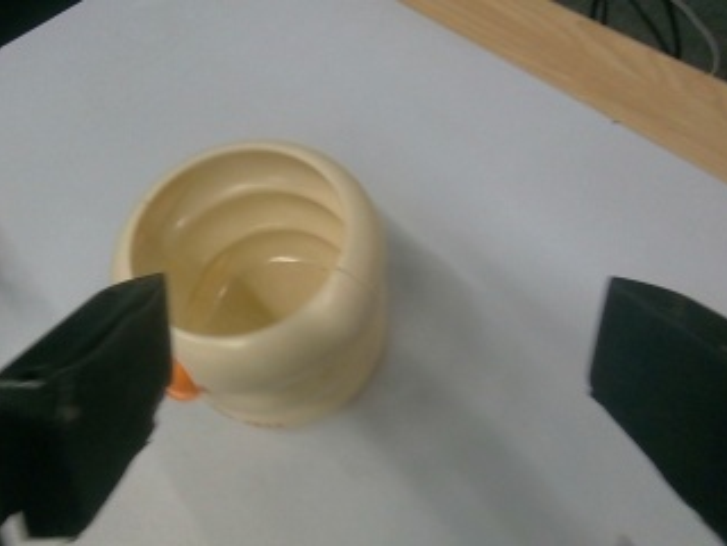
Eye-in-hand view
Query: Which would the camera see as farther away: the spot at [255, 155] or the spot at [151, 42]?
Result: spot at [151, 42]
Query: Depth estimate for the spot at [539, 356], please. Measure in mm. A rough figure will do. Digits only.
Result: 247
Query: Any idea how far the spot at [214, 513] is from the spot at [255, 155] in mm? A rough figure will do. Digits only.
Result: 160
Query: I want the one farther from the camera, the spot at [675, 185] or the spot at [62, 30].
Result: spot at [62, 30]
